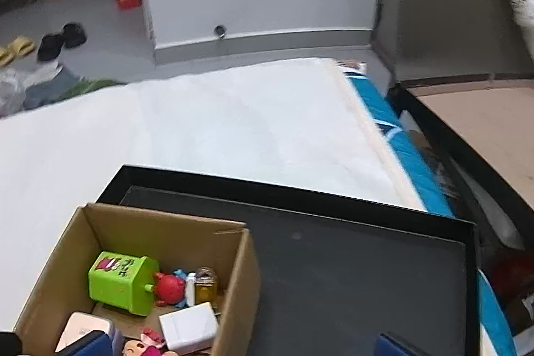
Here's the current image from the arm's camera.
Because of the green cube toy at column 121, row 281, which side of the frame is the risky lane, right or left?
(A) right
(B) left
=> B
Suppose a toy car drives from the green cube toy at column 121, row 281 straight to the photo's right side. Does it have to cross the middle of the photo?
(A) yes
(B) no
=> A
